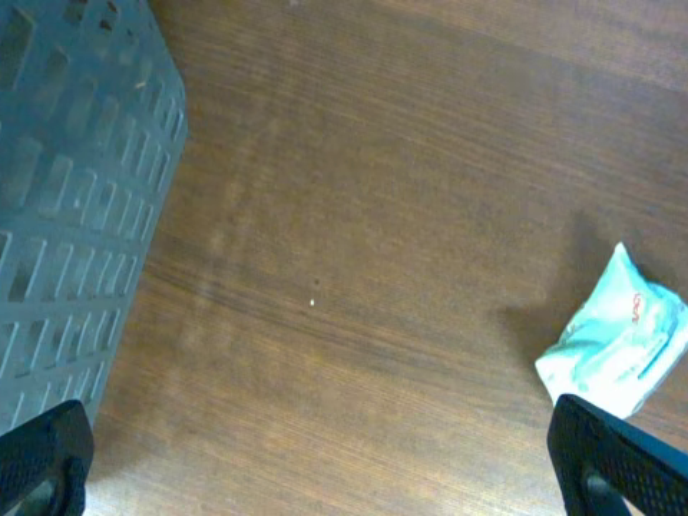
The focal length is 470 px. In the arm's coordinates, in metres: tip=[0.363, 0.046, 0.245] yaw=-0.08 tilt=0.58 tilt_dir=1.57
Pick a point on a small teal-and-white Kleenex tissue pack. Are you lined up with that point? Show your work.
Small teal-and-white Kleenex tissue pack: at (632, 330)
Spot straight below the gripper: (341, 346)
Offset right in the picture ≈ 0.193 m
Offset up in the picture ≈ 0.013 m
Picture right, in the arm's axes = (cos(yaw), sin(yaw)) = (cos(-0.08), sin(-0.08)) = (0.997, -0.080)
Picture up, in the arm's axes = (-sin(yaw), cos(yaw)) = (0.080, 0.997)
Move = offset right × picture right + offset up × picture up = 0.193 × (0.997, -0.080) + 0.013 × (0.080, 0.997) = (0.193, -0.002) m
Goal = tip + move = (0.363, 0.046) + (0.193, -0.002) = (0.556, 0.044) m
Distance to move = √(0.193² + (-0.002)²) = 0.193 m
Lined up (within 0.02 m)? 0.193 ≥ 0.02, so no
